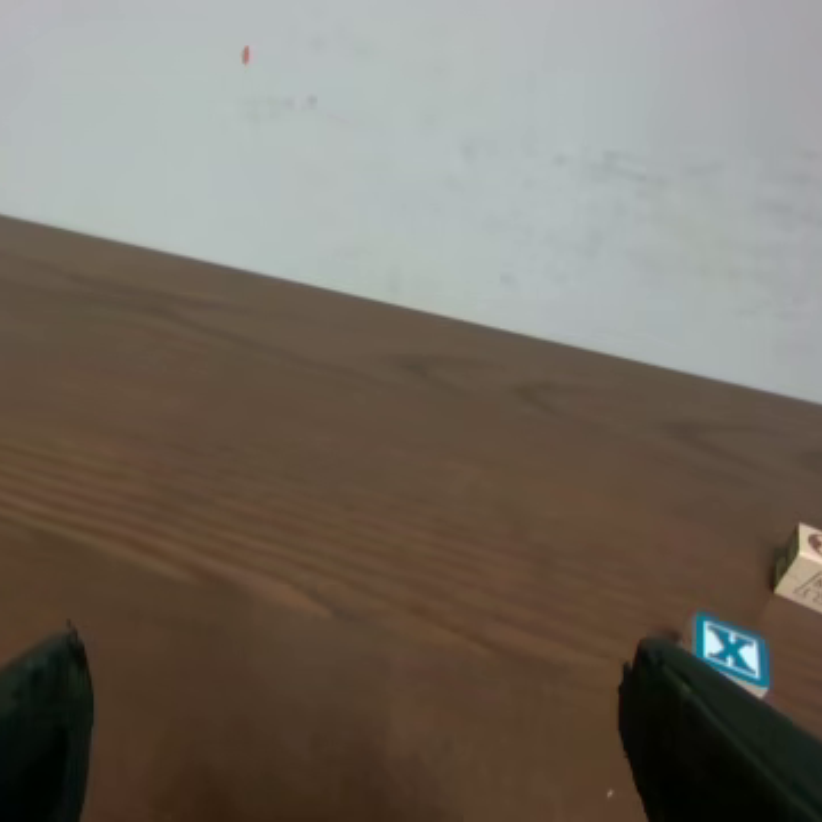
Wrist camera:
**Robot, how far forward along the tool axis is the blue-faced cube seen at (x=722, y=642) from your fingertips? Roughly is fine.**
Roughly 6 inches.

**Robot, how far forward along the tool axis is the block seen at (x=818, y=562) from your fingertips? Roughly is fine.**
Roughly 9 inches.

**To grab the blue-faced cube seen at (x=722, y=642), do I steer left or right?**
That's right.

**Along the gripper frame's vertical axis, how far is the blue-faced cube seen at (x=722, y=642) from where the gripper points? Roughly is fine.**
Shift 6 inches down.

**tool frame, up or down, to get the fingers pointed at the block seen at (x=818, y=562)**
Move down.

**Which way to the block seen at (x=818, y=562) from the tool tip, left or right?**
Right, as far as I can tell.

